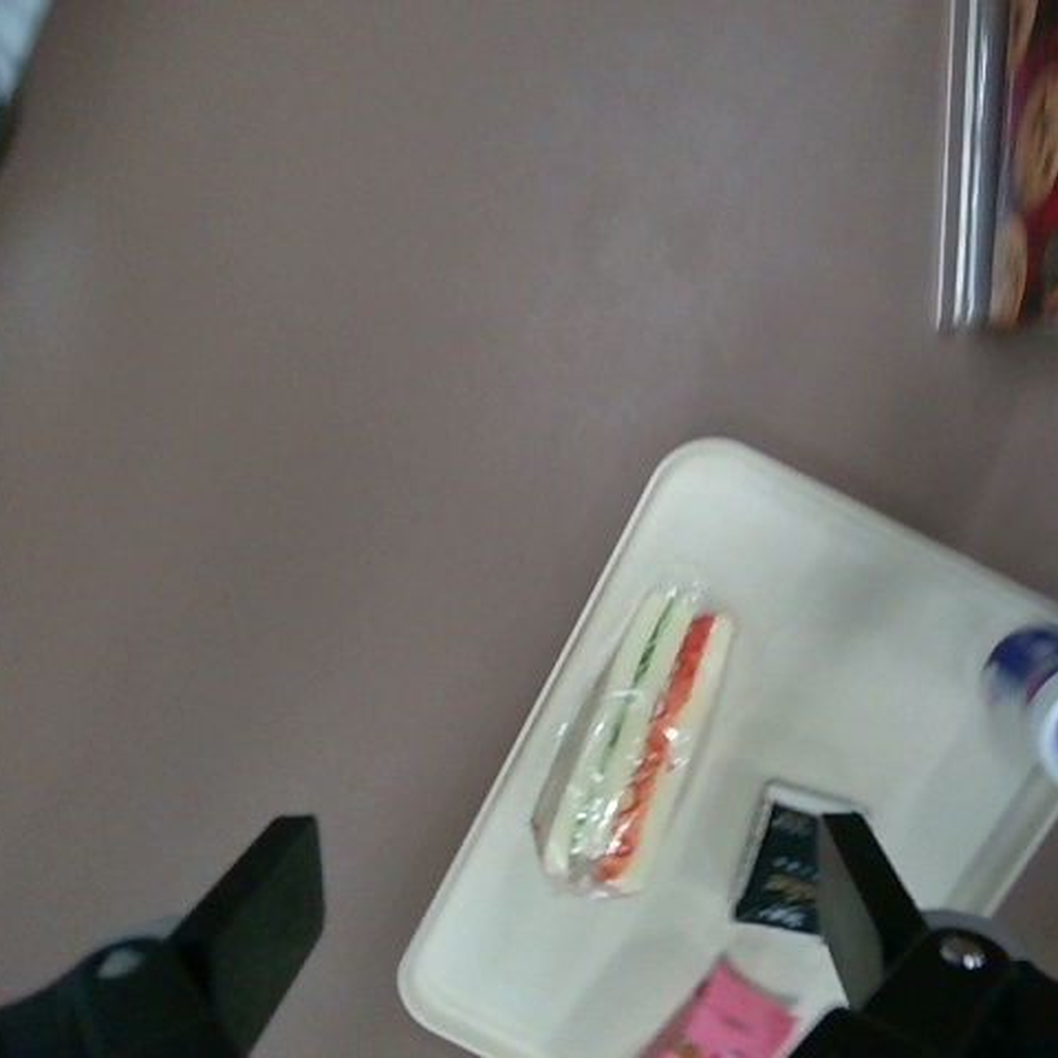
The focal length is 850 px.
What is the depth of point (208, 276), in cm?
43.7
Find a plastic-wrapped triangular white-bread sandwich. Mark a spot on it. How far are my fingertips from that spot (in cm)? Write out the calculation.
Where the fingertips would meet: pixel (577, 822), depth ≈ 15.5 cm
Plastic-wrapped triangular white-bread sandwich: pixel (605, 810), depth ≈ 37.9 cm
Forward = object depth - fingertip depth = 37.9 - 15.5 = 22.4 cm
Right of the fingertips ≈ -0.2 cm
Down from the fingertips ≈ 7.2 cm
Straight-line distance = sqrt(forward^2 + right^2 + down^2) = sqrt(22.4^2 + (-0.2)^2 + 7.2^2) = 23.5 cm
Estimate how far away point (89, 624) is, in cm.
47.6
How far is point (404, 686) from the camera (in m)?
0.465
